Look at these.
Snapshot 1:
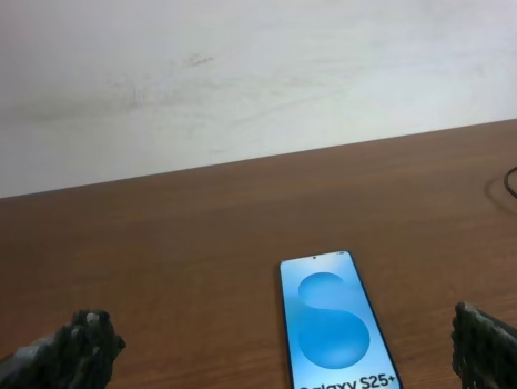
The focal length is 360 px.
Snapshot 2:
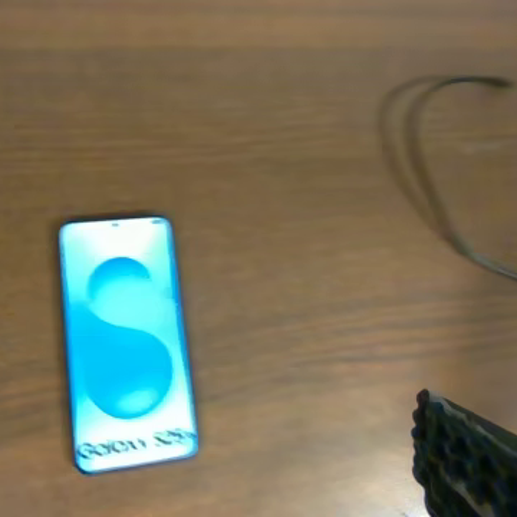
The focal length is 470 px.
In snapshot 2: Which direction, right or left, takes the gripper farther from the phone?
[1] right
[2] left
[1]

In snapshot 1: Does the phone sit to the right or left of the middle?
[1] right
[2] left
[1]

